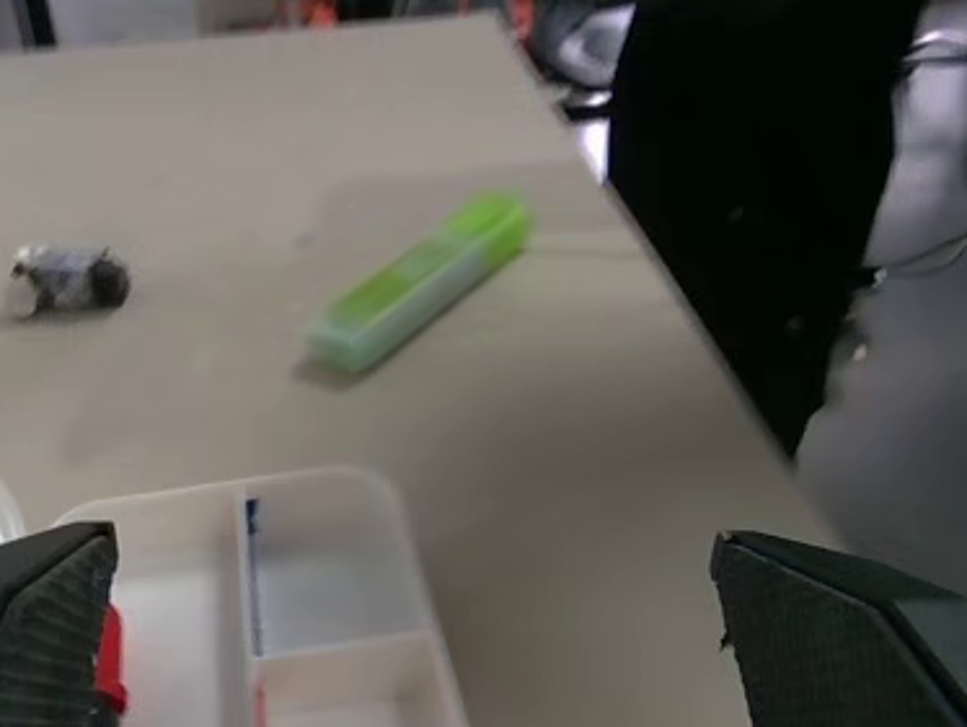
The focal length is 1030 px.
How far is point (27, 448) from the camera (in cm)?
29.8
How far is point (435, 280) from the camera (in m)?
0.34
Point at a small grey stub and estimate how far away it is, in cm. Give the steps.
Pixel: (68, 275)
Edges: (9, 283), (127, 283)
Size in pixels = 127 - 9 = 118 px
Physical size ≈ 4.3 cm
Distance = focal length * physical size / size in pixels = 1030 * 4.3 / 118 = 37.5 cm
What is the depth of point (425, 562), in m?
0.25
